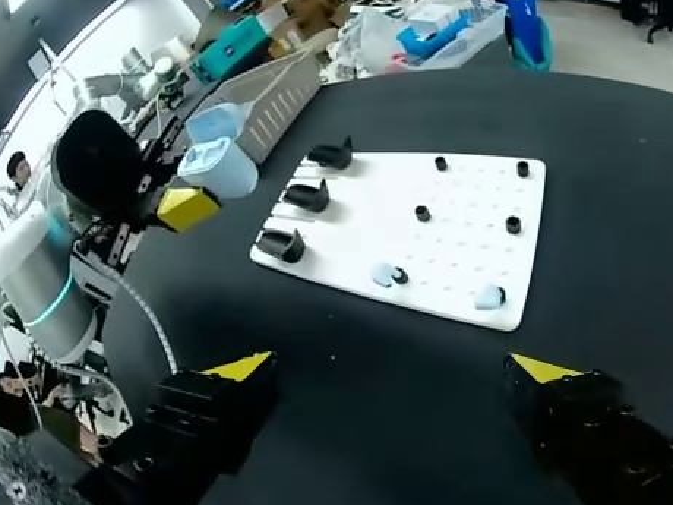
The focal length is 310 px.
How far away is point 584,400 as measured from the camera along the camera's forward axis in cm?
5.3

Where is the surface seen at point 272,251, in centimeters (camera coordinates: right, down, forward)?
(-6.4, -0.1, 30.6)

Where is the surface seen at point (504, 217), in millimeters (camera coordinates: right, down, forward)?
(135, -29, 223)

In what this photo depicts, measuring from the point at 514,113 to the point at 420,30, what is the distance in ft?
1.739

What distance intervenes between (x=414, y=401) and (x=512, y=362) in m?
0.134

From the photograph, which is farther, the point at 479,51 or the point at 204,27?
the point at 204,27

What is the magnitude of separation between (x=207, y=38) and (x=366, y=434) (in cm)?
413.5

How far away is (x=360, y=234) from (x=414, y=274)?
0.072 meters

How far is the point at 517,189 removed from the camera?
227 millimetres

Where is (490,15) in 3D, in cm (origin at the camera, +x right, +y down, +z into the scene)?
(33.0, -55.9, 49.3)

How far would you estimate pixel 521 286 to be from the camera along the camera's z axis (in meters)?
0.192

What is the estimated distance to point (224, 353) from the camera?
1.071 ft

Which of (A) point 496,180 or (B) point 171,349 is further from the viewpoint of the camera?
(B) point 171,349

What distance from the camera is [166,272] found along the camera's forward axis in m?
0.493

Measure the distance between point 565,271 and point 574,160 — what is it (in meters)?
0.119

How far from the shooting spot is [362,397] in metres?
0.226

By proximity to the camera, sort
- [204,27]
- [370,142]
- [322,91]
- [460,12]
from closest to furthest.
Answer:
[370,142]
[322,91]
[460,12]
[204,27]

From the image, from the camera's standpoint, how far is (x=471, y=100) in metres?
0.319

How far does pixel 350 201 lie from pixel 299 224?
0.066 meters

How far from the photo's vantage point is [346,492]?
0.631 feet

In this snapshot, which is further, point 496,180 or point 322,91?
point 322,91

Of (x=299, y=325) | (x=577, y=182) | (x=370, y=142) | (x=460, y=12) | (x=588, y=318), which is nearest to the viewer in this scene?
(x=588, y=318)

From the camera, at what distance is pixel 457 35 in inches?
22.81
